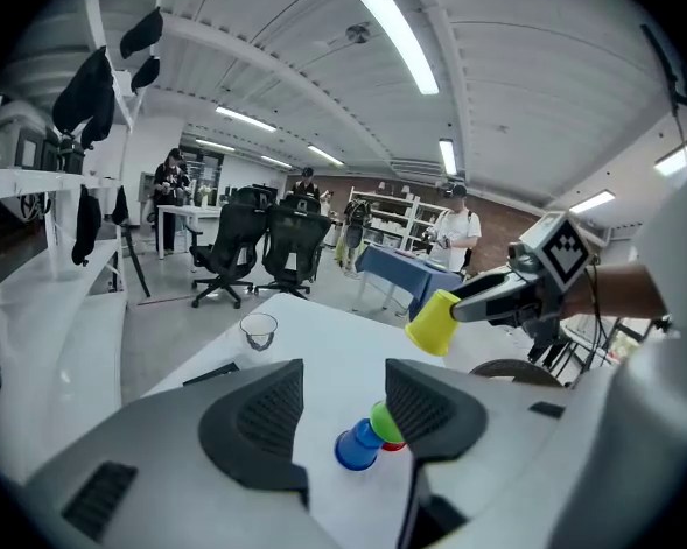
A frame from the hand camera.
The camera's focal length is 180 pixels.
What's the distance to pixel (237, 126) from the camera position?
Options: 3.33 meters | 9.93 meters | 17.16 meters | 5.75 meters

3.33 meters

From the camera's point of view, is pixel (277, 416) or pixel (336, 129) farther away?
Options: pixel (277, 416) | pixel (336, 129)

pixel (336, 129)

what depth is pixel (447, 154) at
Options: 1.23 meters | 2.30 meters

2.30 meters

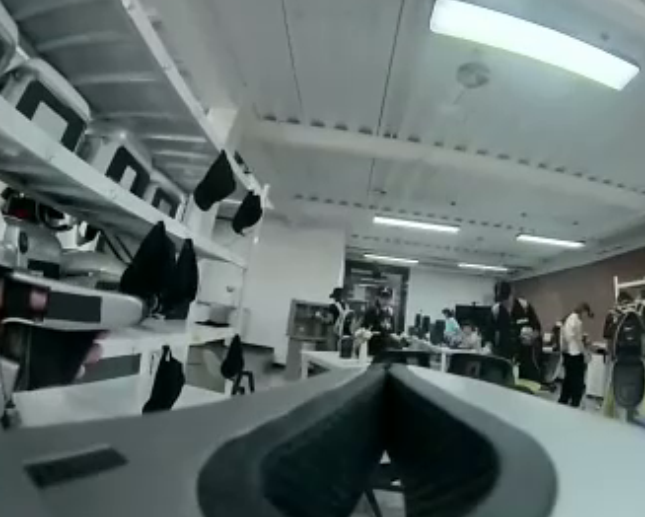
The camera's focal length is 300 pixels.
What's the distance to pixel (415, 93) from the camera position?
Options: 4.26 meters | 6.16 meters | 2.03 meters | 2.94 meters

2.03 meters

From the camera's point of view, is pixel (484, 109) or pixel (342, 133) farther away?
Options: pixel (342, 133) | pixel (484, 109)

pixel (342, 133)

what depth is pixel (125, 186) at
Options: 0.21 meters | 1.01 meters | 0.60 meters | 0.36 meters

1.01 meters

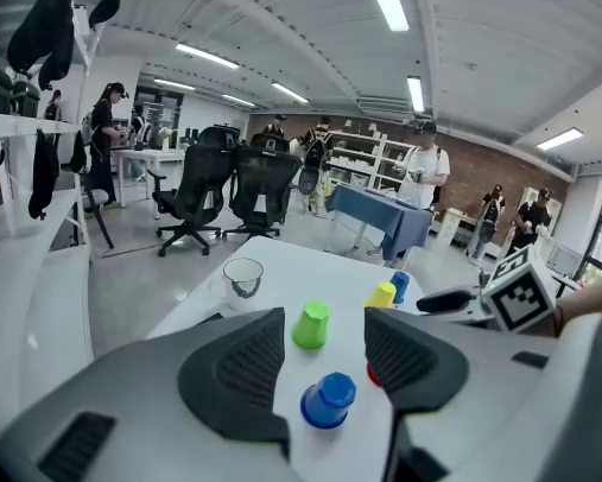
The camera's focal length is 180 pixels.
What's the distance to pixel (297, 61) from the camera position?
Options: 4.16 meters | 1.54 meters | 2.54 meters

2.54 meters

From the camera's point of view, is pixel (169, 158) or pixel (354, 140) farther away?
Options: pixel (354, 140) | pixel (169, 158)

pixel (354, 140)

what depth is pixel (315, 59) at
Options: 3.52 meters | 2.19 meters | 0.85 meters | 1.37 meters

2.19 meters

